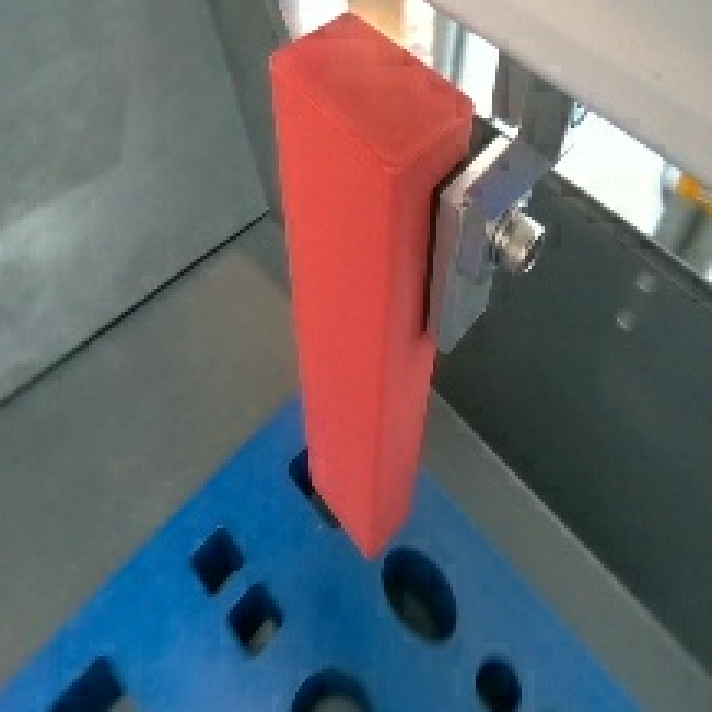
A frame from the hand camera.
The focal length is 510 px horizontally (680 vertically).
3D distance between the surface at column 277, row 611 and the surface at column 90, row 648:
0.092 m.
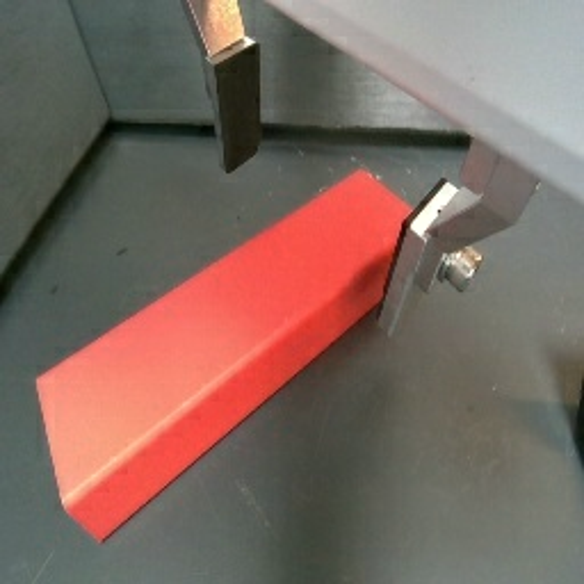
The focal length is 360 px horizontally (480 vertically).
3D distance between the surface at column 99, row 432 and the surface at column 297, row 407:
0.069 m.
